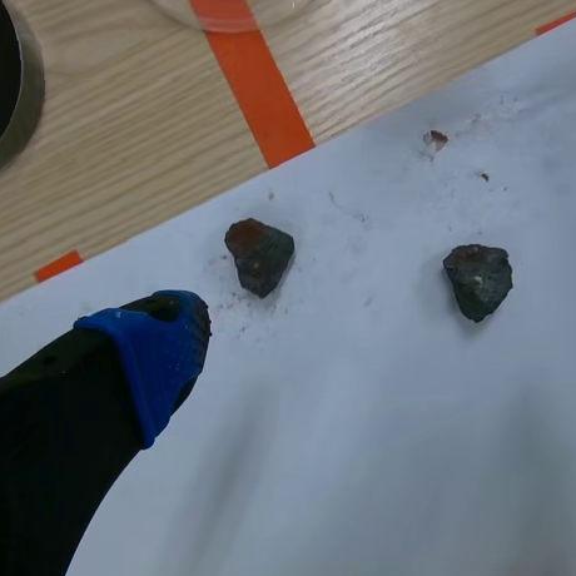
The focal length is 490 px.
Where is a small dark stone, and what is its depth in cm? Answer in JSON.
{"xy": [261, 247], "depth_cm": 17.6}
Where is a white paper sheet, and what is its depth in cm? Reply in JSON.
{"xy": [368, 445], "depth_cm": 19.7}
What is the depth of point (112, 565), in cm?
19.9
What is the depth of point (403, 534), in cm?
20.0
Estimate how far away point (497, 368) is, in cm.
19.6
